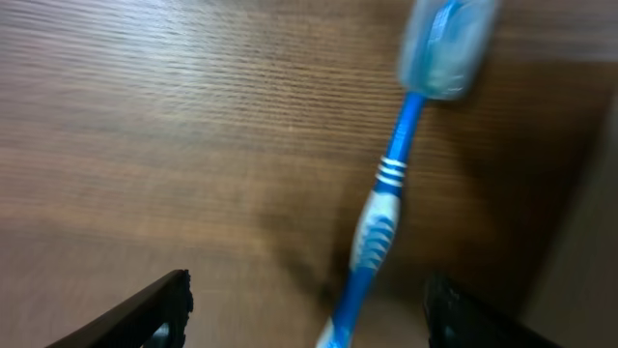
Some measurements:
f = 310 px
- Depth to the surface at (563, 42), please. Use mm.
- The surface at (563, 42) sits about 112 millimeters away.
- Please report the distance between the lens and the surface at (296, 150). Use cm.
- Roughly 12.8 centimeters from the viewpoint.
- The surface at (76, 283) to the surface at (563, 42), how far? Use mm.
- Best guess: 235 millimeters.
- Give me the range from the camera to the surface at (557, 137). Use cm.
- Maybe 12.4 centimeters.
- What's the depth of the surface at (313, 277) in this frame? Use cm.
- The camera is 15.0 centimeters from the surface at (313, 277).
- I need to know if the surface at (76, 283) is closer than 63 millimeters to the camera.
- no
